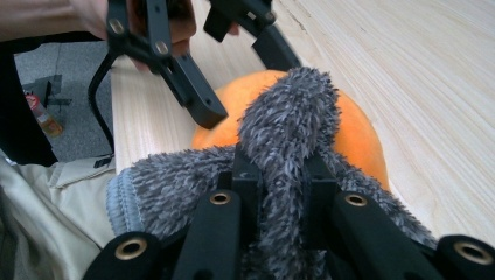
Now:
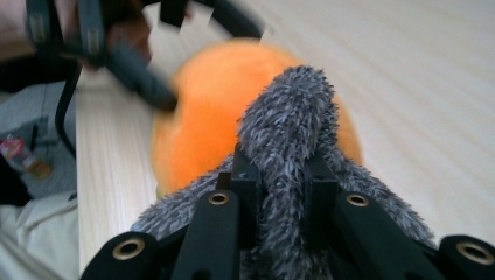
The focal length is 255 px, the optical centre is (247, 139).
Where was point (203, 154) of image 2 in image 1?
hidden
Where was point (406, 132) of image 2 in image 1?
[416, 147]
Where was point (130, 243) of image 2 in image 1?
on the gripper
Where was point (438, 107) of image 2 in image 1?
[449, 127]
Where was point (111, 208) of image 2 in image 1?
hidden
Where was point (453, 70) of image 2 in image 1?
[470, 91]
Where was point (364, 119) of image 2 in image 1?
[379, 130]
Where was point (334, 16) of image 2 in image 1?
[363, 20]
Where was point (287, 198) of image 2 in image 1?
moved
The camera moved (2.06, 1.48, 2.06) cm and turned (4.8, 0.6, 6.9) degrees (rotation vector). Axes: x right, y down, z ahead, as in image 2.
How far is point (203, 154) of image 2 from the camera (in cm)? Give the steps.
In image 1: hidden, so can't triangulate
Estimated depth ≈ 10.9 cm
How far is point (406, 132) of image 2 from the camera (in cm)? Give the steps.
In image 1: (416, 147)
Lens distortion: small
With the camera's turn undone = (416, 147) rotated by (-4.8, -0.6, -6.9) degrees = (414, 148)
Parallax in y = 148 - 132 = 16 px
Pixels from centre = 148 - 139 = 9 px
Depth = (focal length × move down - pixels from centre × move ahead) / parallax = (255 × 1.48 - 9 × 2.06) / 16 = (377.4 - 18.54) / 16 = 358.86 / 16 = 22.4 cm
